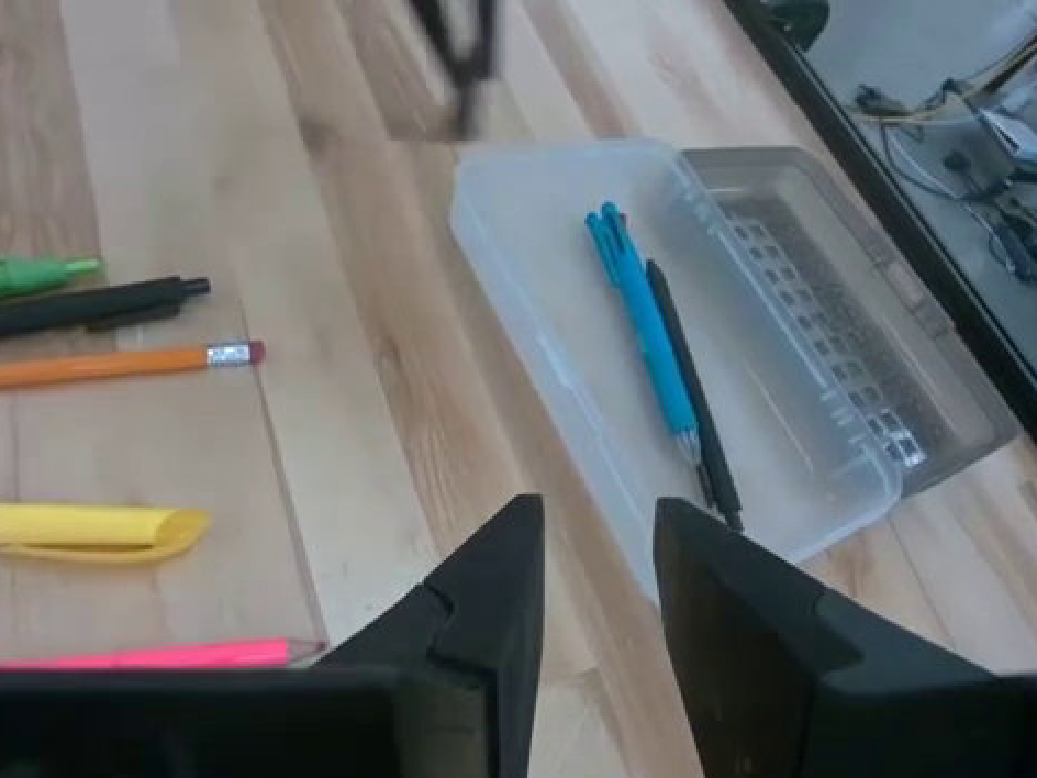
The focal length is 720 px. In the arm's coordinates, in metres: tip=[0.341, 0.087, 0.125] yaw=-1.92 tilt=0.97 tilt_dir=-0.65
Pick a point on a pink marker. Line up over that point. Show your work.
Pink marker: at (295, 649)
Going straight down, the gripper lands at: (382, 681)
Error right in the image ≈ -0.028 m
Error up in the image ≈ 0.007 m
Image right, in the arm's axes = (cos(yaw), sin(yaw)) = (cos(-1.92), sin(-1.92)) = (-0.342, -0.940)
Image up, in the arm's axes = (-sin(yaw), cos(yaw)) = (0.940, -0.342)
Move = error right × image right + error up × image up = -0.028 × (-0.342, -0.940) + 0.007 × (0.940, -0.342) = (0.016, 0.024) m
Target = tip + move = (0.341, 0.087) + (0.016, 0.024) = (0.357, 0.111) m
Distance to move = √(0.016² + 0.024²) = 0.029 m
Lined up to begin with (within 0.02 m)? 0.029 ≥ 0.02, so no
